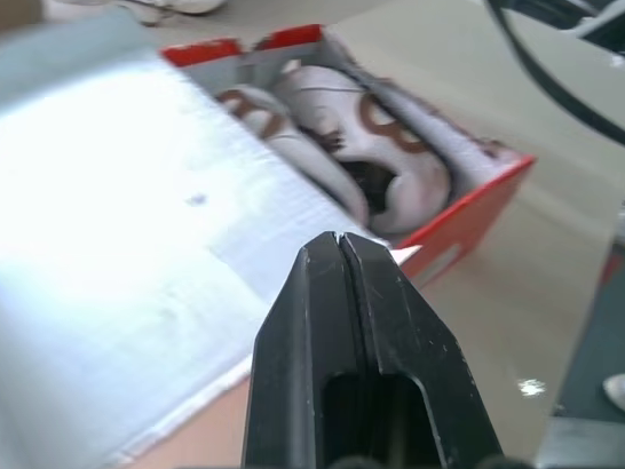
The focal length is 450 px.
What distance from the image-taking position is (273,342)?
6.7 cm

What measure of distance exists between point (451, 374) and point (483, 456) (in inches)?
0.43

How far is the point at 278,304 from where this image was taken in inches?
2.93

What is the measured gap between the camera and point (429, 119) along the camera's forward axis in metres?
0.284

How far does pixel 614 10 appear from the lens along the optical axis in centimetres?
93.1

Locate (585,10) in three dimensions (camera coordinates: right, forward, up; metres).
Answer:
(0.609, 0.998, 0.501)

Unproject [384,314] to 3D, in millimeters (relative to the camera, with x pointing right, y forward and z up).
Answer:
(10, 67, -12)

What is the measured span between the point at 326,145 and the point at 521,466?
237 mm

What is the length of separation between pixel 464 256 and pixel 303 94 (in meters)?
0.151

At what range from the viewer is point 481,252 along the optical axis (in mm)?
308

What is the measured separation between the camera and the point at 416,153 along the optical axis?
10.76 inches

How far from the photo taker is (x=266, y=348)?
2.66 inches

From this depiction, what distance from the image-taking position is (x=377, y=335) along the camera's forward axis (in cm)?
6.4

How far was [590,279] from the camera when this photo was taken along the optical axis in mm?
324

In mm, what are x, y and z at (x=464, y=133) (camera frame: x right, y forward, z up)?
(91, 271, 61)
